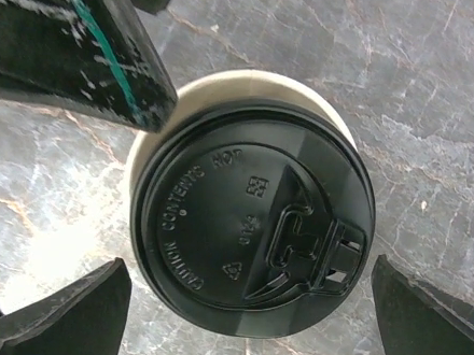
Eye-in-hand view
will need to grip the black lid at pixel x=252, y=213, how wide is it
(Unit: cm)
Roughly 8.3 cm.
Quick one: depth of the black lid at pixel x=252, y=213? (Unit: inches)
The depth is 6.3 in.
